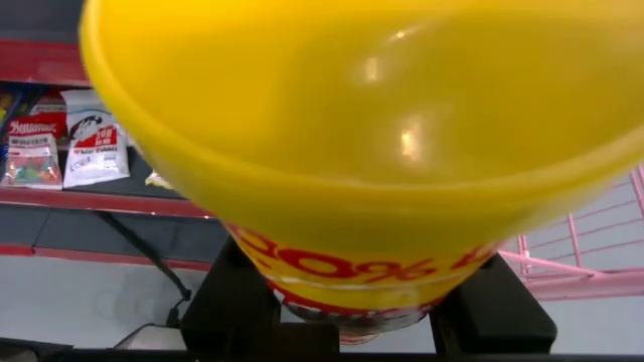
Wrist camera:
distance camera to the point at (x=38, y=196) - 73 centimetres.
depth to the point at (x=58, y=35) - 33 centimetres.
distance from the point at (x=163, y=294) to the point at (x=140, y=270) - 12 centimetres.
larger camera distance the point at (x=140, y=270) or the point at (x=68, y=116) - The point at (x=140, y=270).
distant one of the point at (x=149, y=191), the point at (x=582, y=311) - The point at (x=582, y=311).
camera range to the point at (x=163, y=294) - 106 centimetres.
true distance the point at (x=68, y=116) to the point at (x=58, y=35) - 50 centimetres.
